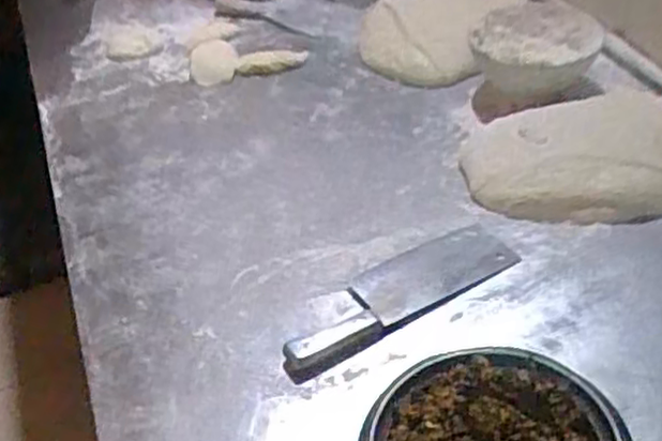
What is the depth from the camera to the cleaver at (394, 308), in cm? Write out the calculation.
Edges: (283, 362), (500, 239)
True size parallel to the image plane ≈ 25.7 cm
Size in pixels = √((500 - 283)² + (362 - 239)²) = 249 px
Focal length ≈ 770 px
Distance from the camera = focal length · true size / size in pixels = 770 · 25.7 / 249 = 79.5 cm
